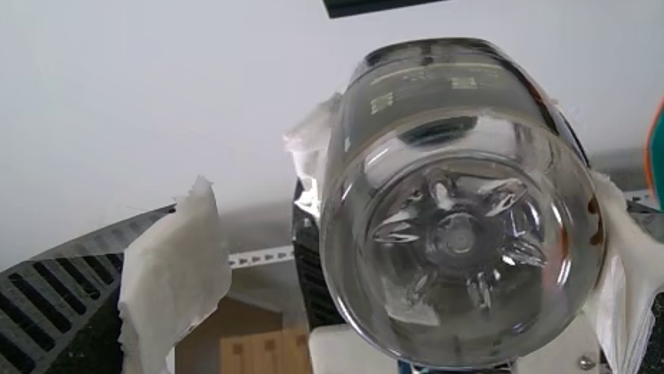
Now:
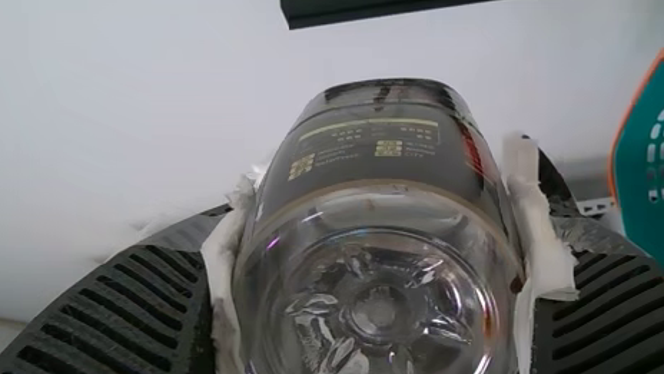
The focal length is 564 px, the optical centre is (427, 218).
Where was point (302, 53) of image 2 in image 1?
[340, 44]
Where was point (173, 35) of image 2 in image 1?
[217, 27]
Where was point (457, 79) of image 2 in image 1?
hidden
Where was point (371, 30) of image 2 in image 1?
[408, 20]
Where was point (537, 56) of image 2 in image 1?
[572, 44]
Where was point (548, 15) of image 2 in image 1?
[585, 1]
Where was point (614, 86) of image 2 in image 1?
[651, 74]
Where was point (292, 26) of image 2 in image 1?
[332, 15]
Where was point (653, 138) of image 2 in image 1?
out of view
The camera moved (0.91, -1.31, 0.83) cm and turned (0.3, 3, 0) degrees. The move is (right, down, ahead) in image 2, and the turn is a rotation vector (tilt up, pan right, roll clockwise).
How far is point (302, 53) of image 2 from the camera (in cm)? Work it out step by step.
Match in image 1: (340, 44)
Lens distortion: small
Corrected for the turn = (340, 44) rotated by (-0.3, -3, 0) degrees = (310, 46)
Parallax in x = 310 - 302 = 8 px, too small to triangulate
Depth by eye ~ 72.1 cm
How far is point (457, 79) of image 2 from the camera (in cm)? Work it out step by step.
Match in image 1: hidden, so can't triangulate
Depth by eye ~ 83.4 cm
